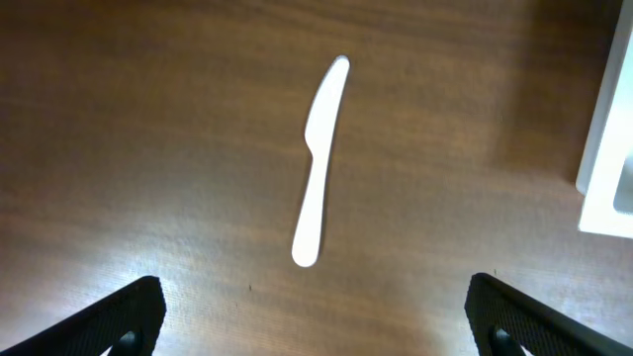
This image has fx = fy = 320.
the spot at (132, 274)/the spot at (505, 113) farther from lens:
the spot at (132, 274)
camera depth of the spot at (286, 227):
280 mm
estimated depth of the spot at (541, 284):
272 mm
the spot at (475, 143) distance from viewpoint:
260 mm
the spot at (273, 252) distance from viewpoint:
284 mm
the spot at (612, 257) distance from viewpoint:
265 mm
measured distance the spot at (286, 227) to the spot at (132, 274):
153 mm
